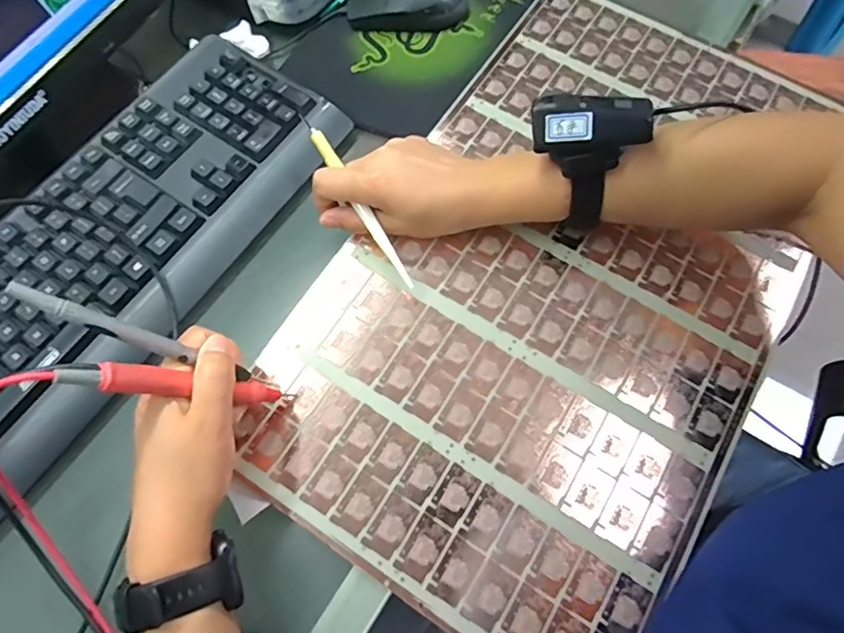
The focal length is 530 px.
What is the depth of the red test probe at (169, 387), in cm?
30.3
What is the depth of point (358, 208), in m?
0.379
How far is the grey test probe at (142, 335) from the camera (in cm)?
29.1
